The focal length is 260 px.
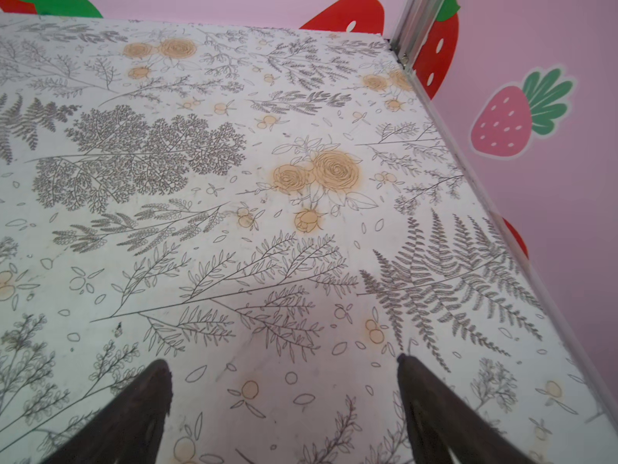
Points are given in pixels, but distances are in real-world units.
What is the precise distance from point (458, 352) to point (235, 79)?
0.947ft

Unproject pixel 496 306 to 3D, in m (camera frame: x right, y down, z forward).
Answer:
(0.125, 0.046, 0.190)

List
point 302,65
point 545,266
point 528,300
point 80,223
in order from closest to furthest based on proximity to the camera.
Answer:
point 80,223, point 528,300, point 545,266, point 302,65

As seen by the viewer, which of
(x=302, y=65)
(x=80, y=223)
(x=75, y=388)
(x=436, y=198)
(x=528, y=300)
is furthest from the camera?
(x=302, y=65)

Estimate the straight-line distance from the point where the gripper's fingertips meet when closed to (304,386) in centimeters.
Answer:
5.6

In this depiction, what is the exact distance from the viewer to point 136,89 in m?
0.23

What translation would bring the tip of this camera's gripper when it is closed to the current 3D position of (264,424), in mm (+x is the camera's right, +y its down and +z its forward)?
(-14, 41, 35)

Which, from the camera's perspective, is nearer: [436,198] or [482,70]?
[436,198]

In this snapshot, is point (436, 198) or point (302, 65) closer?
point (436, 198)

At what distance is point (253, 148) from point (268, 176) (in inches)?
1.26

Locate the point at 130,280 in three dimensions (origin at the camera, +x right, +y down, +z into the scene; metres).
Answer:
(-0.109, 0.027, 0.148)

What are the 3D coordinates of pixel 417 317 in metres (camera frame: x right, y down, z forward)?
(0.068, 0.050, 0.174)

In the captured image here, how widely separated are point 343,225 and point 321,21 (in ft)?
0.98

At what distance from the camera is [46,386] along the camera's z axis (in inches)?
4.60

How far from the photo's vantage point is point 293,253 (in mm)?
178

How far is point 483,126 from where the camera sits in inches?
11.98

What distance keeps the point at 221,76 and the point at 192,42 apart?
70 mm

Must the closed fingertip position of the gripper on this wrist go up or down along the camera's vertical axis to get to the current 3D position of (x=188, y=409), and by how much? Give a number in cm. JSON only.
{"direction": "down", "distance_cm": 3.4}

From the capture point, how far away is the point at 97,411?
0.12 metres

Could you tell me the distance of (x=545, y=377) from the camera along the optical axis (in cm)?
17.3

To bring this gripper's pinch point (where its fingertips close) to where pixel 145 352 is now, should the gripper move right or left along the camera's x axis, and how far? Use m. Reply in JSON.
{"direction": "left", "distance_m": 0.079}

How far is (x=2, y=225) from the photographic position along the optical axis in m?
0.15

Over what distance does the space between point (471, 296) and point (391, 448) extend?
0.11 meters

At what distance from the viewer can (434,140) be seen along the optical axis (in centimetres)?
26.8

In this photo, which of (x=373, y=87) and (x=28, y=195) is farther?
(x=373, y=87)

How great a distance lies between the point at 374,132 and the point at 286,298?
176 mm

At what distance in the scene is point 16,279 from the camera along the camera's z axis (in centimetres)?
13.5
